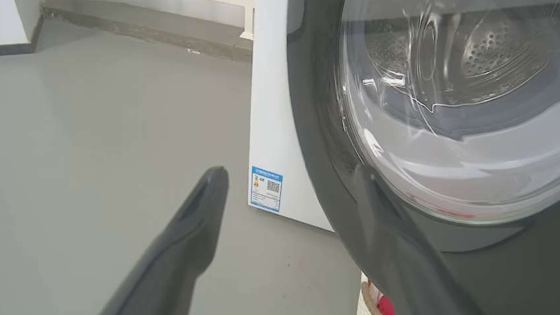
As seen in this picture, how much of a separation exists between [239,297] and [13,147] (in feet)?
2.031

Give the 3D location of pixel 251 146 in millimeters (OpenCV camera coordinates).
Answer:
(-52, -23, 612)

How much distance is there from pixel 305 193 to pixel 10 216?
551 millimetres

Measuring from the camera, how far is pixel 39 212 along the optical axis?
0.611 m

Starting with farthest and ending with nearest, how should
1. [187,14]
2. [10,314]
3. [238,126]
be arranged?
[187,14] > [238,126] > [10,314]

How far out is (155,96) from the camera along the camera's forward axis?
0.965 m

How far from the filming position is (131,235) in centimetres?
60.8

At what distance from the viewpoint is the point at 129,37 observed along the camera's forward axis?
125.7 cm

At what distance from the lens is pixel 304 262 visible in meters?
0.623

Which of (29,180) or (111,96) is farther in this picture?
(111,96)

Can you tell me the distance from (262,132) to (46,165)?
49.0 cm

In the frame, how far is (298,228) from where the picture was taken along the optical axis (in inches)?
26.88

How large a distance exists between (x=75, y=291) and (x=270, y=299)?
31.4 cm

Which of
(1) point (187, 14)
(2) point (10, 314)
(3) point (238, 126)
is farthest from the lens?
(1) point (187, 14)

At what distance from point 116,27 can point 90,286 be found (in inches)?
42.98

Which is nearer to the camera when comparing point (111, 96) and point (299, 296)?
point (299, 296)

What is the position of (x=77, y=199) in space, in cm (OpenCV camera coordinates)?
(-40.3, 8.3, 64.7)

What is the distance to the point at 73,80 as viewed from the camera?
0.965 meters

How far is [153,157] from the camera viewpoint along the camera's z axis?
76.9 cm

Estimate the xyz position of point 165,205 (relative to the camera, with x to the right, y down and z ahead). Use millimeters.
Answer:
(-235, 97, 671)

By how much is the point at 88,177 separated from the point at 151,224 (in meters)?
0.194

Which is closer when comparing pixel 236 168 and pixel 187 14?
pixel 236 168

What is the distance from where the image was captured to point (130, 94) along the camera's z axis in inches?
37.62
